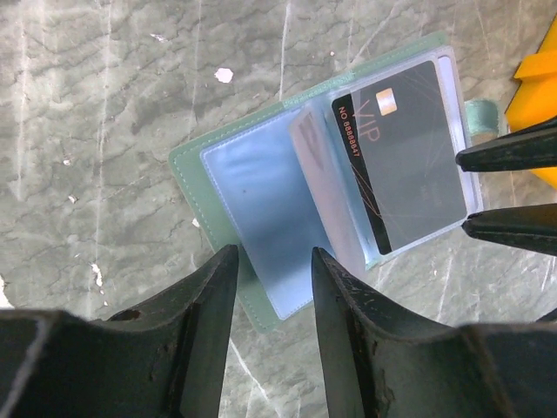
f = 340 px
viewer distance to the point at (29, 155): 134 mm
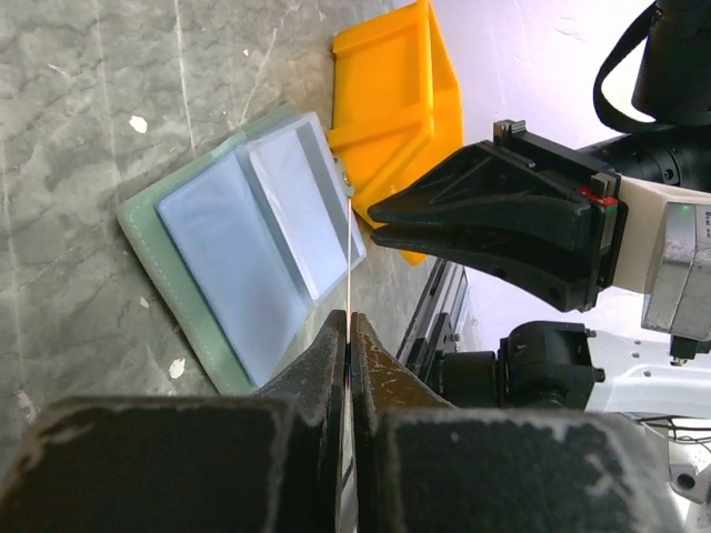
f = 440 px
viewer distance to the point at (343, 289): 305 mm
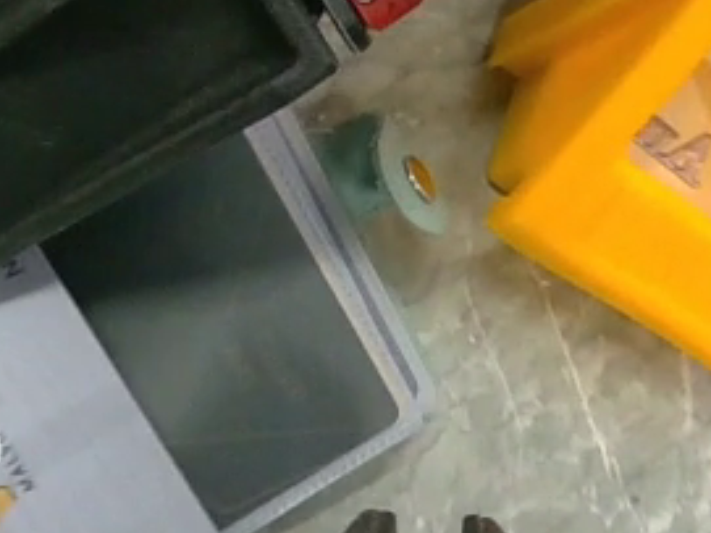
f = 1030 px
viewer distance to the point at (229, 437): 186 mm
